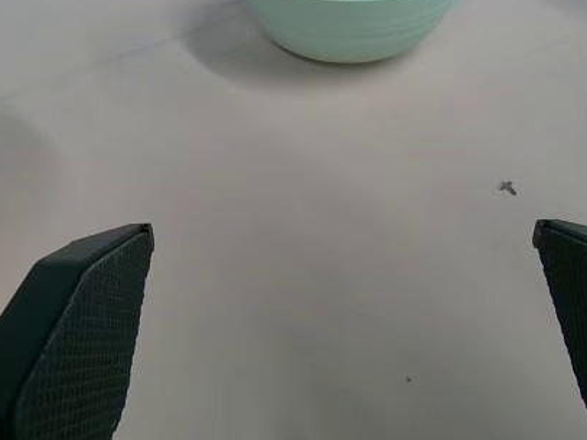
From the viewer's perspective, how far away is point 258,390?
0.18 meters

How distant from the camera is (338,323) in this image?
0.20m

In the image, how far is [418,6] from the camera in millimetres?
274

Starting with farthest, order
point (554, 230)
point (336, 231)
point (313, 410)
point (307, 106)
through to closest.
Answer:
point (307, 106), point (336, 231), point (313, 410), point (554, 230)

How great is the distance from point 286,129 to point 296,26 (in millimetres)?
54

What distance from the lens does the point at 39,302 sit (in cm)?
6.8

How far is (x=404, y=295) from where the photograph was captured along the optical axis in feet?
0.68

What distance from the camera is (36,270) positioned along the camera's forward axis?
0.245 feet

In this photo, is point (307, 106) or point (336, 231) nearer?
point (336, 231)

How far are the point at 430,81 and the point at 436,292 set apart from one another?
0.14 metres

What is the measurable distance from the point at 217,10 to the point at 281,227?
197 millimetres

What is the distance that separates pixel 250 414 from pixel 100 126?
176 mm

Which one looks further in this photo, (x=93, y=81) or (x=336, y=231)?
(x=93, y=81)

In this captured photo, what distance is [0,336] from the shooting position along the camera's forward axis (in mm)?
63

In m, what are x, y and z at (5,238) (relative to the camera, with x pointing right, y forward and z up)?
(-0.118, 0.232, -0.008)

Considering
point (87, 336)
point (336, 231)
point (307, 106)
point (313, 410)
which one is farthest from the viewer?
point (307, 106)

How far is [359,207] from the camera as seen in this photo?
240 mm

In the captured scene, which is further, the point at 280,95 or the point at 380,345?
the point at 280,95

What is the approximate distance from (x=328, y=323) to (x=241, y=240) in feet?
0.17

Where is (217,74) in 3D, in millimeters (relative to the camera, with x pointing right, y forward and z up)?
(-43, 317, 82)

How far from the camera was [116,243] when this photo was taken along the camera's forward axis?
0.09 metres

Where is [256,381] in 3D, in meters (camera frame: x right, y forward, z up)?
(-0.012, 0.187, -0.052)

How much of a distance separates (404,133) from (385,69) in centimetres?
5.5
